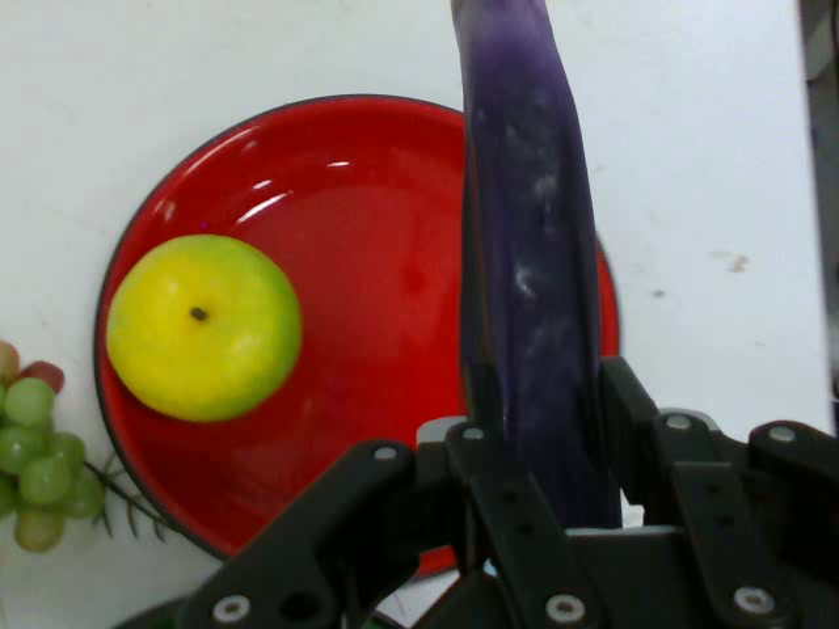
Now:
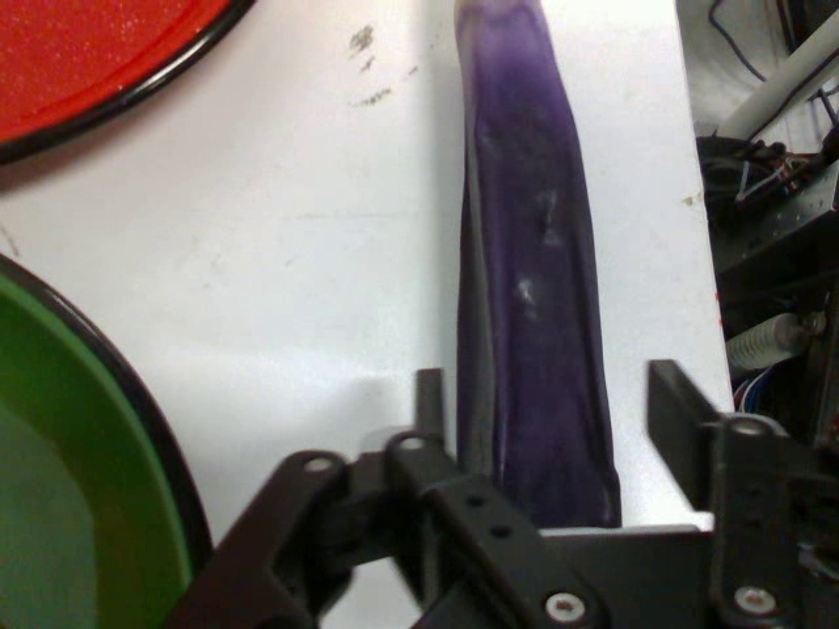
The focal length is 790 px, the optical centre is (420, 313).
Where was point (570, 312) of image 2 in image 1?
moved
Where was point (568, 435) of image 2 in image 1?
moved
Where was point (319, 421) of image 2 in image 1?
out of view
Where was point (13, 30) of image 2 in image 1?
hidden
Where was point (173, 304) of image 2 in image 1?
out of view
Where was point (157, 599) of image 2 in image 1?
out of view
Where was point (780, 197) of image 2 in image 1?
out of view
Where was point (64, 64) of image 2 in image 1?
hidden
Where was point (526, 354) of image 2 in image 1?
moved
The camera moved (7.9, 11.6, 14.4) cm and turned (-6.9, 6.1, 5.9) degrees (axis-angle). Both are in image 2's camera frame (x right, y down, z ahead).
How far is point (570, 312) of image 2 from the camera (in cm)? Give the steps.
Same point in image 1: it moved, so can't triangulate
Depth ≈ 19.2 cm
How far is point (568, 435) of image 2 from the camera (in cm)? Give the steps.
Same point in image 1: it moved, so can't triangulate
Depth ≈ 18.4 cm
